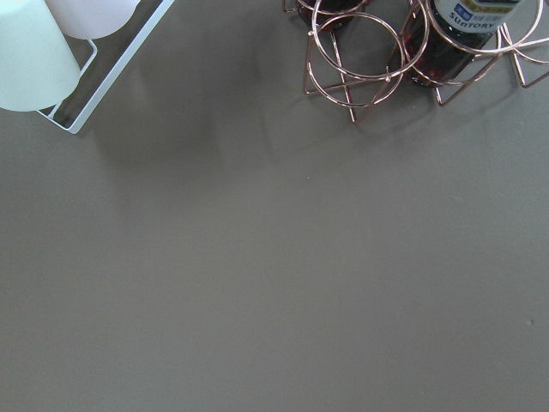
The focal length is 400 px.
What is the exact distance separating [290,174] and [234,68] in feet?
0.412

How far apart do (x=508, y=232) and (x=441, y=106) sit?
142 mm

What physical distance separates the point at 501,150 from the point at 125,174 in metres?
0.380

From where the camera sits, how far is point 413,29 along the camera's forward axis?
12.76 inches

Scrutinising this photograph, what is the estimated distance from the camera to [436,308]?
0.388 meters

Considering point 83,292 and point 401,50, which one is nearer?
point 401,50

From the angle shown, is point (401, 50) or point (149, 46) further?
point (149, 46)

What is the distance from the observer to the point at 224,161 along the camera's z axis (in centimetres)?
40.5

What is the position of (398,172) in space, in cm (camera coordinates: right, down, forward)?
(12.4, -3.6, 40.1)

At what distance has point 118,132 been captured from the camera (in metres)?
0.409

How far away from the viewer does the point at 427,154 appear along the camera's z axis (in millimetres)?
402

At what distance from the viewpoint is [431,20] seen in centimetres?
29.3

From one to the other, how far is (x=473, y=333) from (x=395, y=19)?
326mm

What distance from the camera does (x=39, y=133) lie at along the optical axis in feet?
1.346

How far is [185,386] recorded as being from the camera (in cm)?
38.5

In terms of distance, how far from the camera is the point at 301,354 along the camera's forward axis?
38.6 cm

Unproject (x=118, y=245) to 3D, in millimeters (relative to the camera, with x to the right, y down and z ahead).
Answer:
(-156, 37, 399)

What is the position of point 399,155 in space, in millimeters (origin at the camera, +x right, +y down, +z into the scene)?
(125, -53, 402)

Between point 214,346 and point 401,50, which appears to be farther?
point 214,346

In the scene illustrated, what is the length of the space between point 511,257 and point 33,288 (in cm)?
47.3

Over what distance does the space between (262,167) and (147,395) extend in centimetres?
24.8
